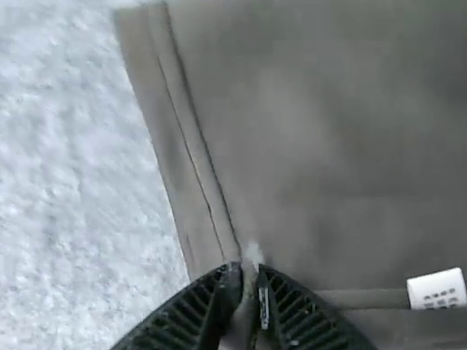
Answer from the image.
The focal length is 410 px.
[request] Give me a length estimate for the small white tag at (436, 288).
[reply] 21 millimeters
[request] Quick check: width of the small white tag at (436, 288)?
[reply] 13 millimeters
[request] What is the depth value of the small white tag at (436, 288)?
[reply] 154 millimeters
